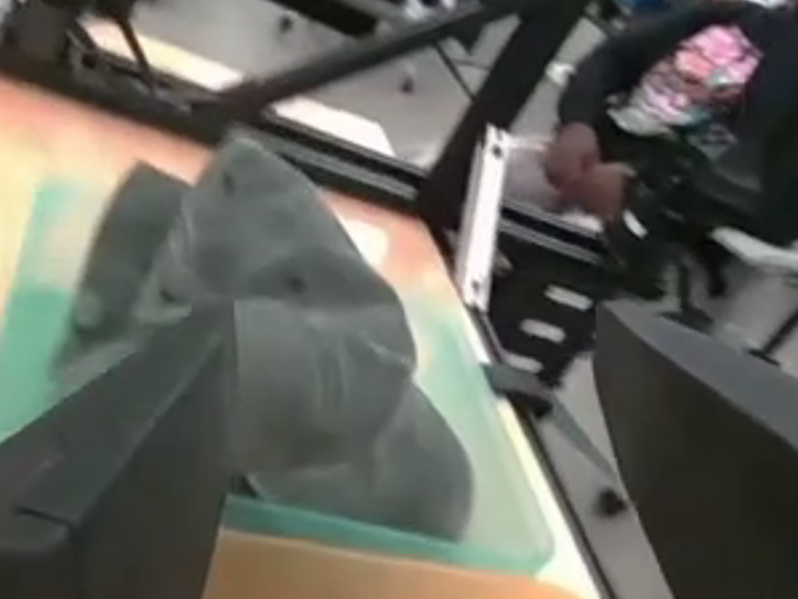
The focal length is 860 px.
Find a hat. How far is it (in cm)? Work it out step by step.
Pixel: (227, 248)
Opposite edges: (104, 213), (469, 465)
Span in the image = √((469 − 104)² + (465 − 213)²) = 444 px
True span ≈ 20.8 cm
Distance = focal length × true span / span in the image = 860 × 20.8 / 444 = 40.3 cm
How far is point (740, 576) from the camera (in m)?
0.074
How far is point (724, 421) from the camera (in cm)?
7.6
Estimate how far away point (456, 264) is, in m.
0.716
